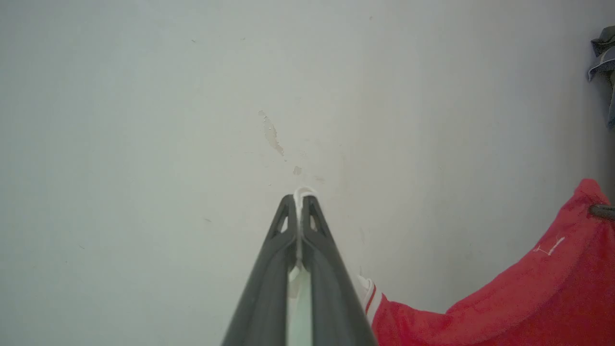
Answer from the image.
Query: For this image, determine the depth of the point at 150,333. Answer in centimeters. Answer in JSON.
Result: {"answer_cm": 40.5}
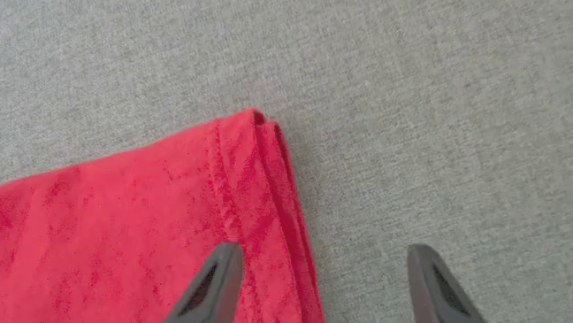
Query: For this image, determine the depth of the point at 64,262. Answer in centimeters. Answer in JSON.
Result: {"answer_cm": 15.5}
